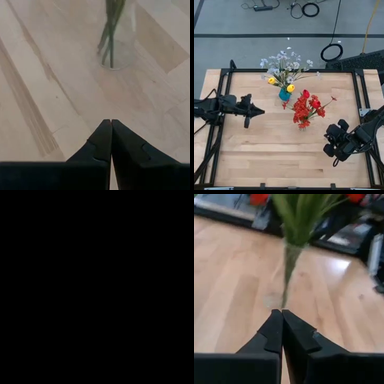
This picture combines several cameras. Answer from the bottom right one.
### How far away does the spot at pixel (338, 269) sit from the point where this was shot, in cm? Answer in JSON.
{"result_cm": 60.3}

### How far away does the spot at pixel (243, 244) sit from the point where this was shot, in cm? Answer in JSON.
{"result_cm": 53.6}

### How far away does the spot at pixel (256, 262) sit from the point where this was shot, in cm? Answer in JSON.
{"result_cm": 47.7}

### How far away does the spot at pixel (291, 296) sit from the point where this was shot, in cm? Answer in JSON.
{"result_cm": 41.5}

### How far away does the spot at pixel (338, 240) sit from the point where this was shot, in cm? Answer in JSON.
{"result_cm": 78.6}

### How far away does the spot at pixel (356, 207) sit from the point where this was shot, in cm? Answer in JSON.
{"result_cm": 37.0}

